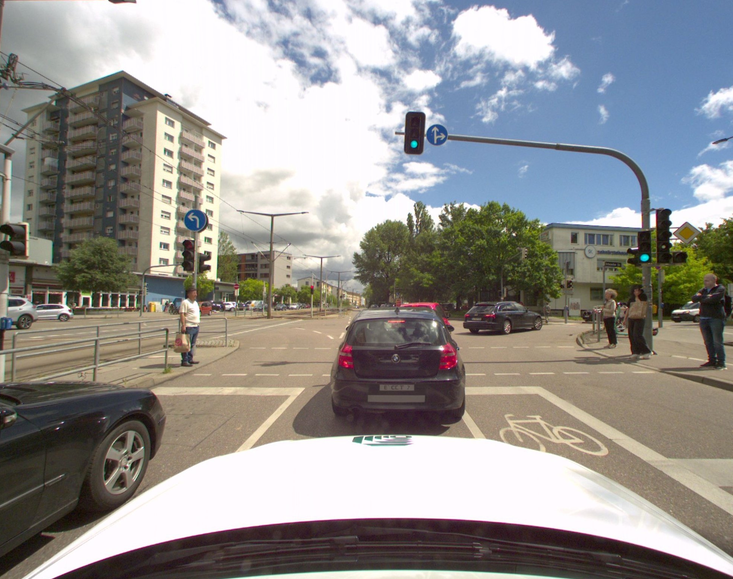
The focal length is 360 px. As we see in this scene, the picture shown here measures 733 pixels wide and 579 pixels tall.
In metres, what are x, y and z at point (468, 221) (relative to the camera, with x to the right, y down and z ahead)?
(12.97, -8.42, 45.83)

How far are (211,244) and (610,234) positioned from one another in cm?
6830

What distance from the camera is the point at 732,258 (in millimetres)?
19786

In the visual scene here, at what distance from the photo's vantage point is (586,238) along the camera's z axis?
41.8 metres

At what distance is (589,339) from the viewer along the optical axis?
12.1 meters

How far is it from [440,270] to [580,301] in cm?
1529

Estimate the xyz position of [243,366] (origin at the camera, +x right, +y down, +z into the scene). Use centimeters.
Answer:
(-283, 177, 845)

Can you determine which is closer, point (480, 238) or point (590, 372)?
point (590, 372)

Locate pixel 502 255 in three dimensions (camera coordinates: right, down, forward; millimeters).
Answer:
(16155, -3992, 42908)

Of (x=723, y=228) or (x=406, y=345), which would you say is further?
(x=723, y=228)

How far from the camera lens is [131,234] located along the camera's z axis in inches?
2505

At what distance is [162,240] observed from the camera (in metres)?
64.9

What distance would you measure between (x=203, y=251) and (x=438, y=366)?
76504mm

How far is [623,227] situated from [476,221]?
18315mm

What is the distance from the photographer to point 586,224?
4159 centimetres

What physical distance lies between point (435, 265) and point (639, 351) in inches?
1475

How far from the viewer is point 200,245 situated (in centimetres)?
7209

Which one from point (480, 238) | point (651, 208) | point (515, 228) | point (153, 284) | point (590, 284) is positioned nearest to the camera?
point (651, 208)

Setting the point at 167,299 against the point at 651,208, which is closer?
the point at 651,208

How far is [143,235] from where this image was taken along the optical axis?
63595 mm

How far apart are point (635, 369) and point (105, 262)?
2048 inches

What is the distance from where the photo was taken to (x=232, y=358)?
381 inches

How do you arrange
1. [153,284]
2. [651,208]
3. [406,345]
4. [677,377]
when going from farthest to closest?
[153,284] → [651,208] → [677,377] → [406,345]
